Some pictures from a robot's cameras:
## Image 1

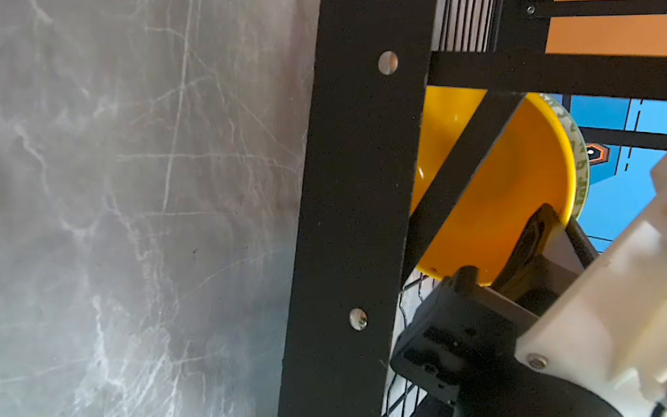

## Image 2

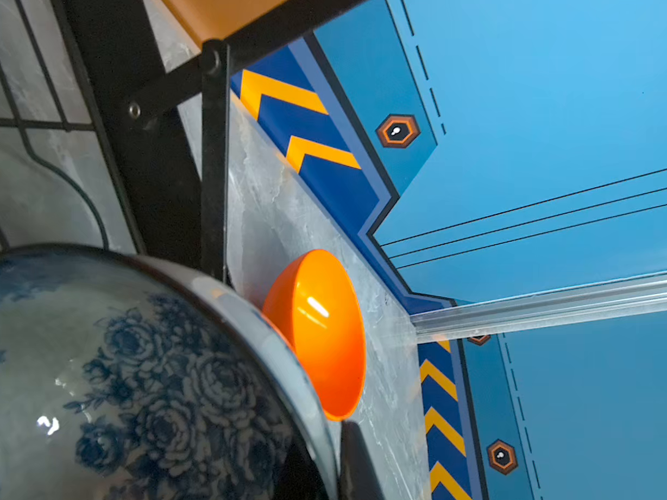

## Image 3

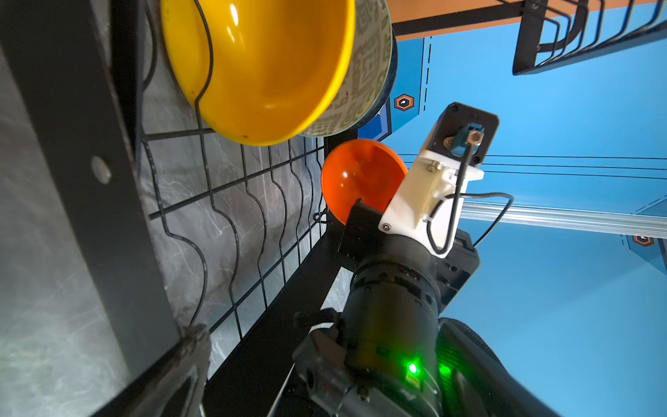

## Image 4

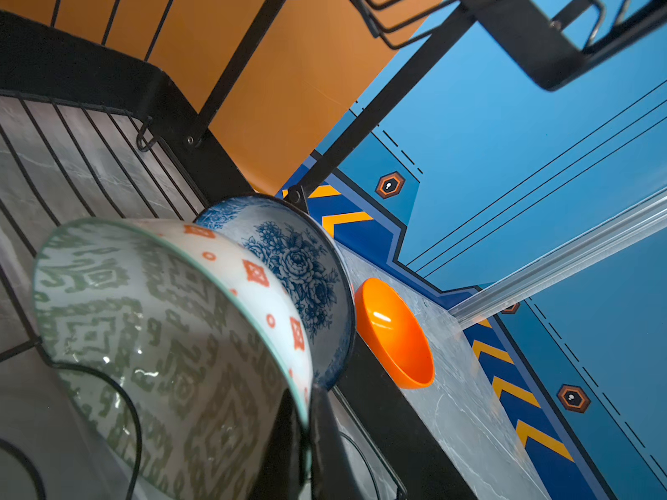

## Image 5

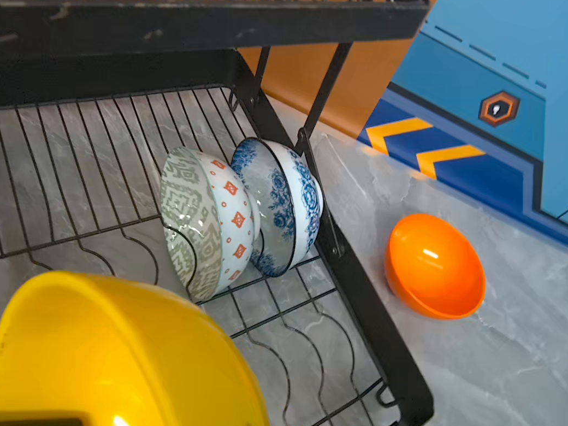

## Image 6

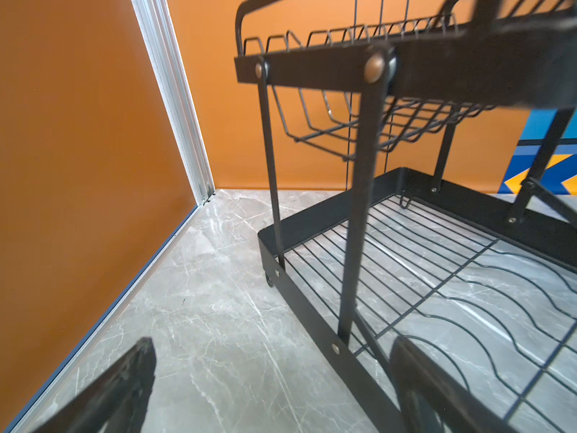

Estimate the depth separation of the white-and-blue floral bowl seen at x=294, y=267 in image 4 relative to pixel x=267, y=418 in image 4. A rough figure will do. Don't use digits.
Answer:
three inches
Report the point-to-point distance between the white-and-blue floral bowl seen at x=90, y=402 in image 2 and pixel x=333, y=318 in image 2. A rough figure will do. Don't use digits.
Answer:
eight inches
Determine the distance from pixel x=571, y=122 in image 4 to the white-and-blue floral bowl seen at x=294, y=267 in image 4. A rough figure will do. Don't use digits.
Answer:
nineteen inches
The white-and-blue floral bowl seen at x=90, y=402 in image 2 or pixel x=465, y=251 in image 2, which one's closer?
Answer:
the white-and-blue floral bowl seen at x=90, y=402 in image 2
